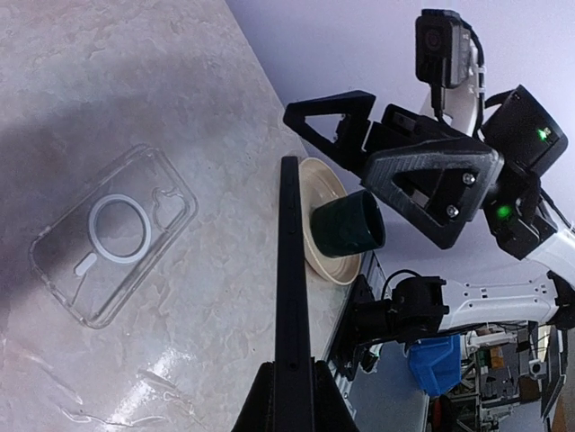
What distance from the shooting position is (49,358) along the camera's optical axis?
0.476 ft

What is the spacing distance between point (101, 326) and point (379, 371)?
0.51 m

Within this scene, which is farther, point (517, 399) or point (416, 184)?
point (517, 399)

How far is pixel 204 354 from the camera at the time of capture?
0.822 ft

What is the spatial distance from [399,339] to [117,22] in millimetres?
551

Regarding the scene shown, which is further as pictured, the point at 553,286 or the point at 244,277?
the point at 553,286

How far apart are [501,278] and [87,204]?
2.442 feet

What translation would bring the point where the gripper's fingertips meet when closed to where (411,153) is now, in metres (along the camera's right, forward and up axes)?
(0.057, 0.048, 0.081)

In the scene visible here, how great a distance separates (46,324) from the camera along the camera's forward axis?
0.15 meters

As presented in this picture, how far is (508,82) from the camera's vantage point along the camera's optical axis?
0.42 metres

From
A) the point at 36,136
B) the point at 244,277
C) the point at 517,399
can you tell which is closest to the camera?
the point at 36,136

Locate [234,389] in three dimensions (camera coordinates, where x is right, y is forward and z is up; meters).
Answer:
(-0.050, 0.261, -0.159)

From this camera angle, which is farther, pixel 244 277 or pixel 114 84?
pixel 244 277

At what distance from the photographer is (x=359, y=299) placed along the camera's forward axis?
1.717 feet

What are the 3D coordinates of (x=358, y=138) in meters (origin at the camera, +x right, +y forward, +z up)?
(0.058, 0.250, 0.064)

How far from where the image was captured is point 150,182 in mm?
257

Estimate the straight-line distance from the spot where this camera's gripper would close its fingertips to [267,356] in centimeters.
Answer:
24.2

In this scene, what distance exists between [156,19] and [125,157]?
0.663 feet

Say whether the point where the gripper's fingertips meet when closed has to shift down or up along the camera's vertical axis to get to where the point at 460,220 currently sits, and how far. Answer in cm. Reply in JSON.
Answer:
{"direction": "up", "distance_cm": 4.9}

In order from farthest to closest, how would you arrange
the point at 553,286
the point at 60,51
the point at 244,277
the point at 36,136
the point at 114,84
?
the point at 553,286, the point at 244,277, the point at 114,84, the point at 60,51, the point at 36,136

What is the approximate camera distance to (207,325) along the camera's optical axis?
264 millimetres

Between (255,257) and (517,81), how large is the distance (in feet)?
1.69

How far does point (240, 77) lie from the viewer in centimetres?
43.0

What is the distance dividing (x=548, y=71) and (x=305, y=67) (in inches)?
17.80

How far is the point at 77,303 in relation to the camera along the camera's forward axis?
0.573 ft

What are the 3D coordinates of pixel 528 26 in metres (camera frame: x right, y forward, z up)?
(0.406, 0.358, 0.320)

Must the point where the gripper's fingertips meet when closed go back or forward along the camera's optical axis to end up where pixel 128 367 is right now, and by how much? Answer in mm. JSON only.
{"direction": "forward", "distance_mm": 96}
